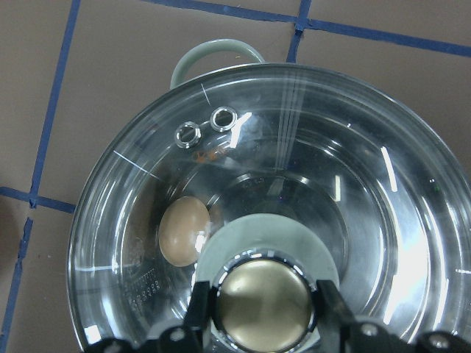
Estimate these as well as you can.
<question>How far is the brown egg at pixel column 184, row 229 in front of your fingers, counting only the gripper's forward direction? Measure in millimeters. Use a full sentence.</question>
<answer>Only counting the approach direction, the brown egg at pixel column 184, row 229 is forward of the fingertip plane by 107 mm.</answer>
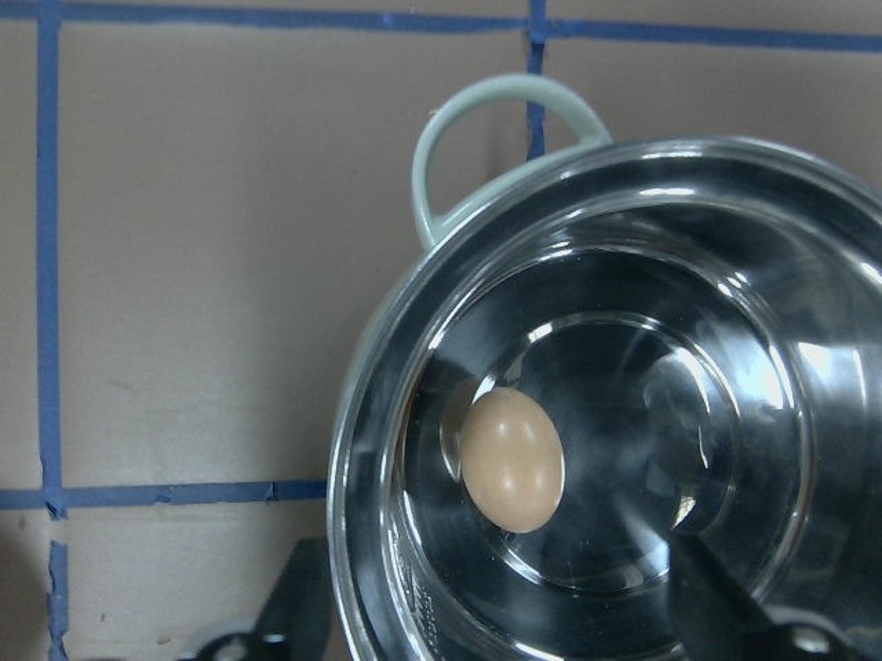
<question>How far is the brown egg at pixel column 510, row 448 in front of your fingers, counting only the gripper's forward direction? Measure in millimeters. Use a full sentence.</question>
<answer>Only counting the approach direction, the brown egg at pixel column 510, row 448 is forward of the fingertip plane by 108 mm.</answer>
